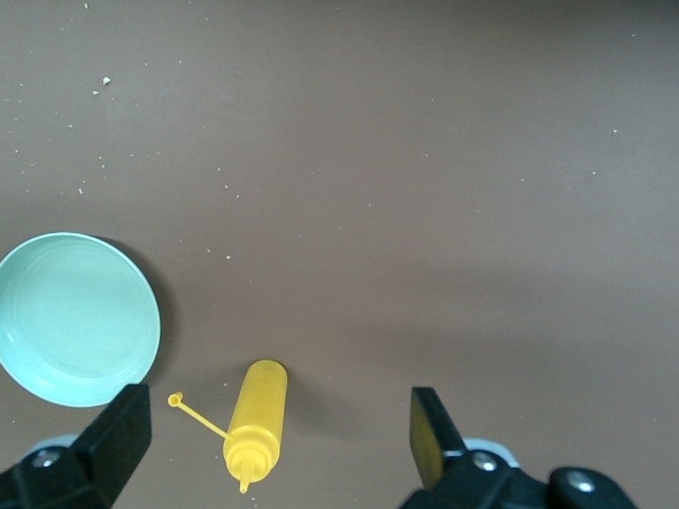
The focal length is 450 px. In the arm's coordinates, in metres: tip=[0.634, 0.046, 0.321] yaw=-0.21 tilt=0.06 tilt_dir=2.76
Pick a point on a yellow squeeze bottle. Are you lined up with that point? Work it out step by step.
Yellow squeeze bottle: pixel (251, 450)
Where the gripper would land: (320, 258)
Error right in the picture ~ -0.052 m
Error up in the picture ~ -0.134 m
Picture right, in the arm's axes = (cos(yaw), sin(yaw)) = (cos(-0.21), sin(-0.21)) = (0.978, -0.208)
Picture up, in the arm's axes = (-sin(yaw), cos(yaw)) = (0.208, 0.978)
Move = error right * picture right + error up * picture up = -0.052 * (0.978, -0.208) + (-0.134) * (0.208, 0.978) = (-0.079, -0.120) m
New position = tip + move = (0.634, 0.046) + (-0.079, -0.120) = (0.555, -0.074) m
Length of the move = sqrt((-0.079)**2 + (-0.120)**2) = 0.144 m
Lined up (within 0.02 m)? 0.144 >= 0.02, so no
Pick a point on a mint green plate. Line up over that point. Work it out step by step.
Mint green plate: pixel (72, 319)
Where the gripper would land: (320, 258)
Error right in the picture ~ -0.284 m
Error up in the picture ~ -0.071 m
Picture right, in the arm's axes = (cos(yaw), sin(yaw)) = (cos(-0.21), sin(-0.21)) = (0.978, -0.208)
Picture up, in the arm's axes = (-sin(yaw), cos(yaw)) = (0.208, 0.978)
Move = error right * picture right + error up * picture up = -0.284 * (0.978, -0.208) + (-0.071) * (0.208, 0.978) = (-0.293, -0.010) m
New position = tip + move = (0.634, 0.046) + (-0.293, -0.010) = (0.341, 0.036) m
Length of the move = sqrt((-0.293)**2 + (-0.010)**2) = 0.293 m
Lined up before the move (within 0.02 m)? 0.293 >= 0.02, so no
